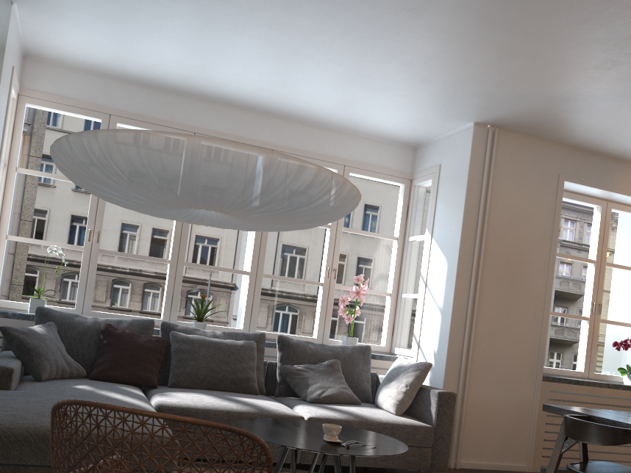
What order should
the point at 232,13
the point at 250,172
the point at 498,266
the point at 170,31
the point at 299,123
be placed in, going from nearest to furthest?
the point at 250,172
the point at 232,13
the point at 170,31
the point at 498,266
the point at 299,123

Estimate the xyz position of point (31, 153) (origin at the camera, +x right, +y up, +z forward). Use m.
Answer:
(-25.30, 7.33, 58.29)

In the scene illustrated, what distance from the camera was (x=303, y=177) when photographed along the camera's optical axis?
2.66 m

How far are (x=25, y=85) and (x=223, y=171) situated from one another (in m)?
3.33

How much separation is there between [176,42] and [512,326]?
3414 millimetres

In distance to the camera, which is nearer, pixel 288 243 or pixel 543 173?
pixel 543 173

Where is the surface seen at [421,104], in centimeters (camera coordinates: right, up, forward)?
(82, 101, 515)

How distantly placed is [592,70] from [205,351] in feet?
10.4

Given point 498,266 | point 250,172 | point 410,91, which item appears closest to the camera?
point 250,172

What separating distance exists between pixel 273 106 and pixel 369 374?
2391 millimetres

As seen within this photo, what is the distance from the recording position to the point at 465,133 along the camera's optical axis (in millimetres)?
5502

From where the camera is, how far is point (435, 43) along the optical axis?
410 centimetres

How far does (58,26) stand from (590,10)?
3329 millimetres

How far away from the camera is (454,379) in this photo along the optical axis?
5156 mm

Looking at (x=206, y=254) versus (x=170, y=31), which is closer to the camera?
(x=170, y=31)

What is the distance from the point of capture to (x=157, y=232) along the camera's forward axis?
2327 inches

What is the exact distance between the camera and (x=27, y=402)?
3.09 metres

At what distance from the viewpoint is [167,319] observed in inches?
210

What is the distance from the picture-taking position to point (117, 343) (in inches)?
174

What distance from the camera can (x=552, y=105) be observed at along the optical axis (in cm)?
485

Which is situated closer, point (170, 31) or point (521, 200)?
point (170, 31)

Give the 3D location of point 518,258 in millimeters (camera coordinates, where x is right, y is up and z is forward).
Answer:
(1693, -191, 5463)

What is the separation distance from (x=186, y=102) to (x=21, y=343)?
2509mm
